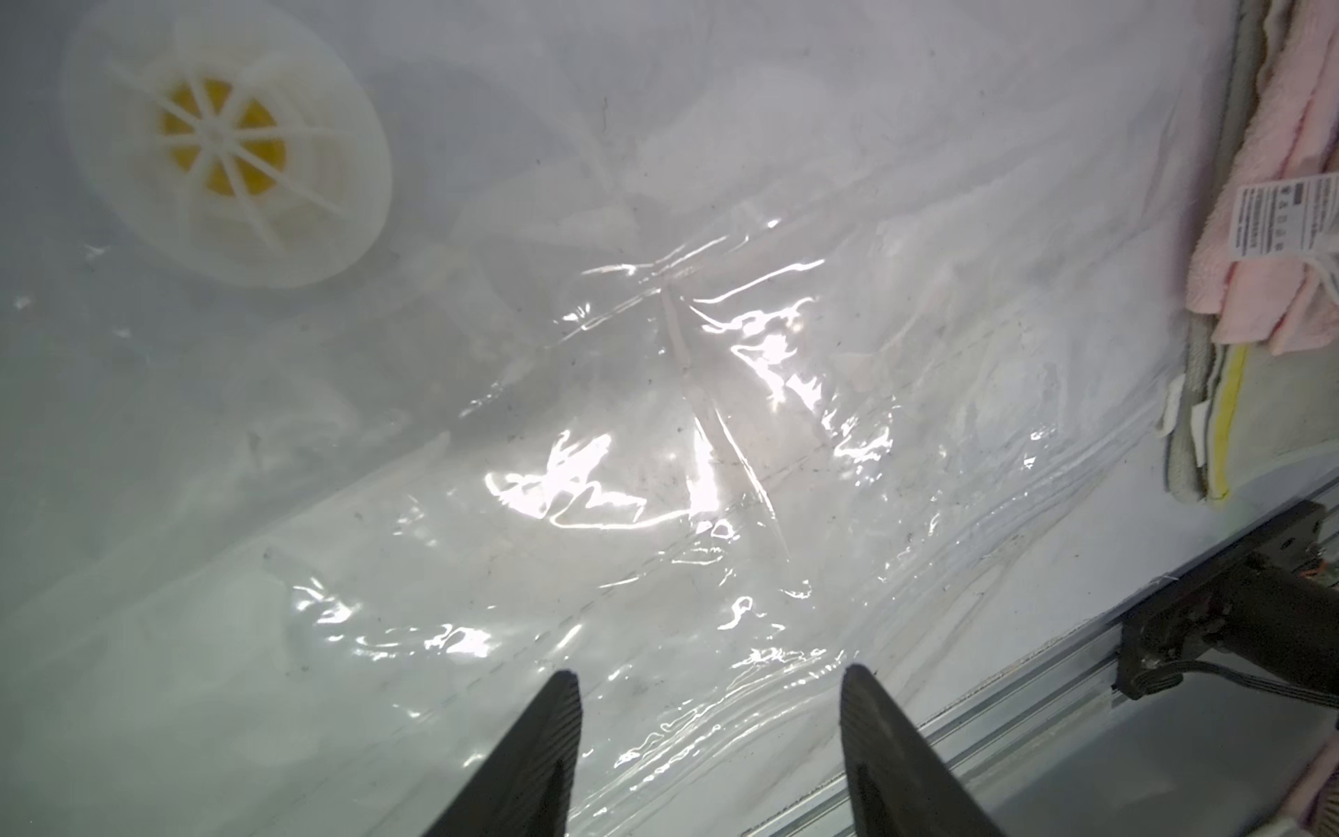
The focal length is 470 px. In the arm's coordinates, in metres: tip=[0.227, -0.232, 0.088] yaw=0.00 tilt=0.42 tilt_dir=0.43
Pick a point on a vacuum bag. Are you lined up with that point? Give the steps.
Vacuum bag: at (616, 464)
Going straight down, the gripper lands at: (608, 519)
Error right in the image ≈ 0.003 m
Error up in the image ≈ 0.018 m
Image right, in the arm's axes = (cos(yaw), sin(yaw)) = (cos(0.00), sin(0.00)) = (1.000, 0.000)
Image up, in the arm's axes = (-sin(yaw), cos(yaw)) = (0.000, 1.000)
Move = error right × image right + error up × image up = 0.003 × (1.000, 0.000) + 0.018 × (0.000, 1.000) = (0.003, 0.018) m
Goal = tip + move = (0.227, -0.232) + (0.003, 0.018) = (0.230, -0.214) m
Length of the move = √(0.003² + 0.018²) = 0.018 m
Lined up (within 0.02 m)? 0.018 < 0.02, so yes
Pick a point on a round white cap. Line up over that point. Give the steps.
Round white cap: at (224, 145)
Going straight down, the gripper lands at: (608, 519)
Error right in the image ≈ -0.078 m
Error up in the image ≈ 0.099 m
Image right, in the arm's axes = (cos(yaw), sin(yaw)) = (cos(0.00), sin(0.00)) = (1.000, 0.000)
Image up, in the arm's axes = (-sin(yaw), cos(yaw)) = (0.000, 1.000)
Move = error right × image right + error up × image up = -0.078 × (1.000, 0.000) + 0.099 × (0.000, 1.000) = (-0.078, 0.099) m
Goal = tip + move = (0.227, -0.232) + (-0.078, 0.099) = (0.149, -0.133) m
Length of the move = √((-0.078)² + 0.099²) = 0.126 m
Lined up before moving (within 0.02 m)? 0.126 ≥ 0.02, so no
